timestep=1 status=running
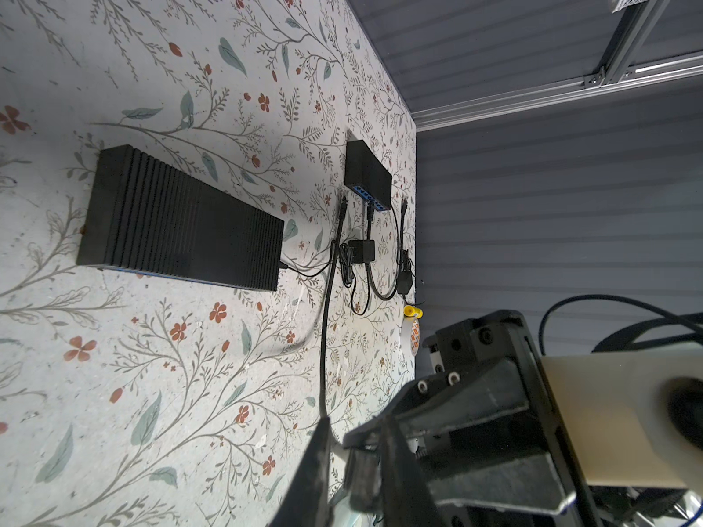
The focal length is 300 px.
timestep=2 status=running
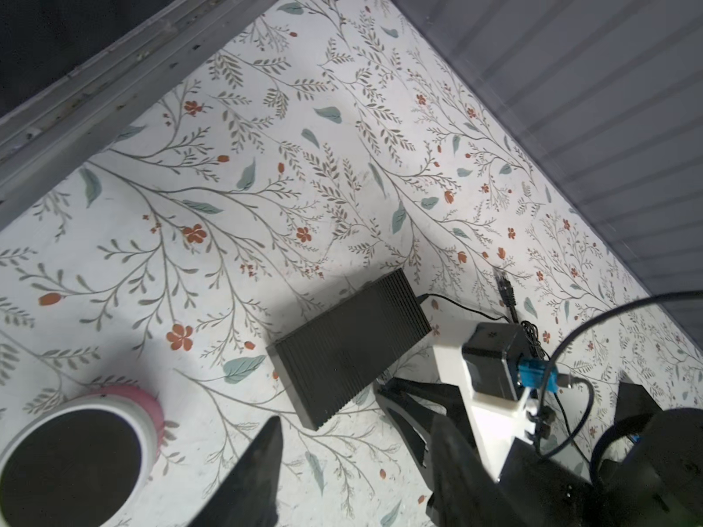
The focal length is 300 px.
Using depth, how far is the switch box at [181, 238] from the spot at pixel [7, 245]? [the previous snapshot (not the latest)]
3.0in.
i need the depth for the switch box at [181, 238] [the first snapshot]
7.8in.
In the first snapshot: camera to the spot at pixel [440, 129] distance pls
34.0in.
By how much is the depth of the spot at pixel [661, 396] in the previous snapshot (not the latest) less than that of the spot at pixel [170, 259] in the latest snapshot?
5.2in.
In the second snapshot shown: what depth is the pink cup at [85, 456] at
5.8in.
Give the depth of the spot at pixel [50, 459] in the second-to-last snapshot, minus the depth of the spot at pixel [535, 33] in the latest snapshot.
-9.0in.
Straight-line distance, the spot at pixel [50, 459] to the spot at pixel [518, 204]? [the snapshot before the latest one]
34.7in.
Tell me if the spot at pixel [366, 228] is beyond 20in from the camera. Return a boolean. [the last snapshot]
False
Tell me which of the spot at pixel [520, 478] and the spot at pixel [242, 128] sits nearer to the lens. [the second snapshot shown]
The spot at pixel [520, 478].
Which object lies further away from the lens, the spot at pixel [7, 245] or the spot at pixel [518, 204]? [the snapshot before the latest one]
The spot at pixel [518, 204].
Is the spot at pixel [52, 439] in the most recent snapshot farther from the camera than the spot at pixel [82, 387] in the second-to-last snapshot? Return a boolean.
False
